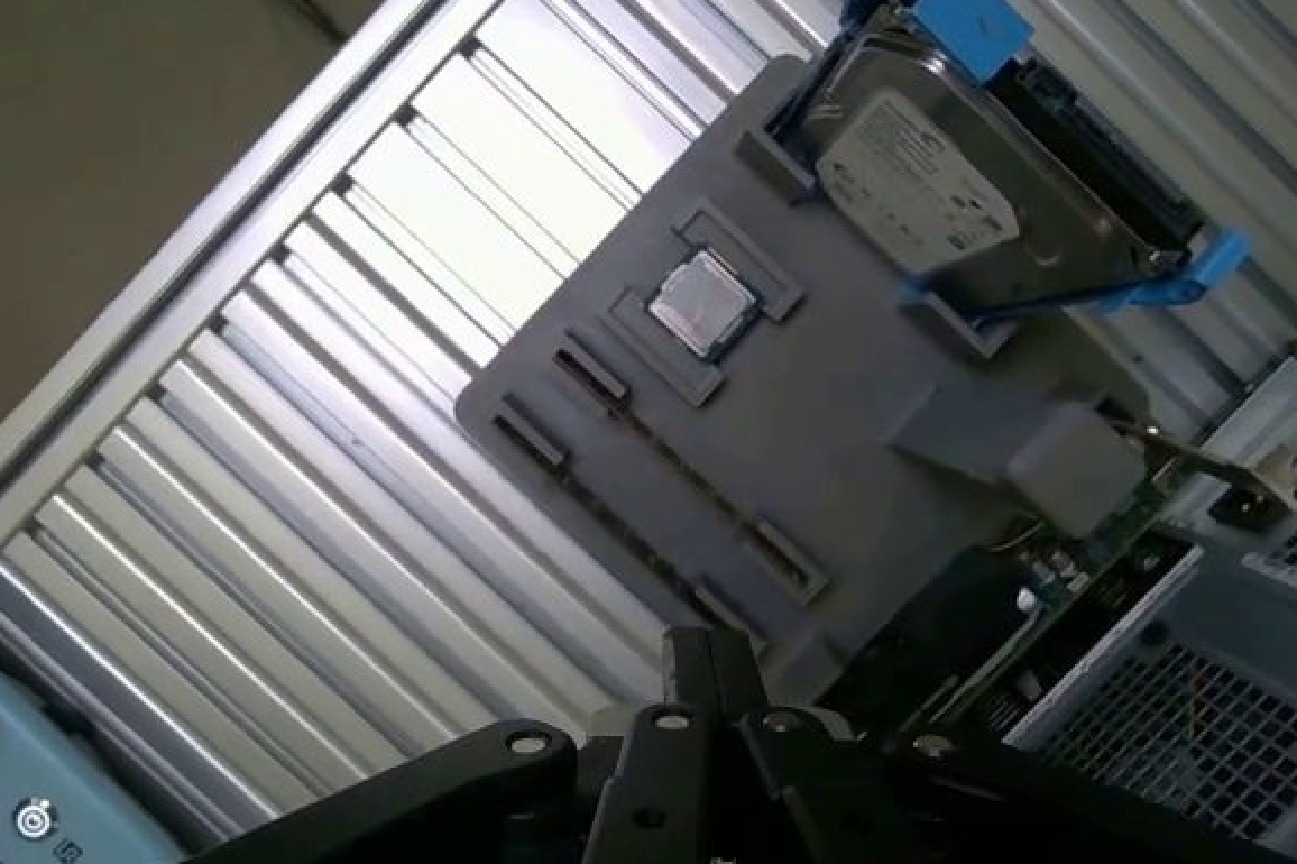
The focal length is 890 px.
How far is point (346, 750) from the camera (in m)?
0.380
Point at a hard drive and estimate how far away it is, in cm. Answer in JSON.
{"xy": [932, 169], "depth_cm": 26.7}
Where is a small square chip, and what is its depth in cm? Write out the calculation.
Pixel: (701, 308)
Endpoints: (672, 272), (734, 333)
Apparent size = √((734 − 672)² + (333 − 272)²) = 87 px
Real size ≈ 3.5 cm
Distance from the camera = focal length × real size ÷ apparent size = 890 × 3.5 ÷ 87 = 35.8 cm
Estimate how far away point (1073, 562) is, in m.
0.303
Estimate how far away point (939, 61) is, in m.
0.220
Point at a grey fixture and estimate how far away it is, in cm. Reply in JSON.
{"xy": [867, 405], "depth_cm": 36.7}
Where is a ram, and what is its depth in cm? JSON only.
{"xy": [672, 472], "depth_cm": 36.7}
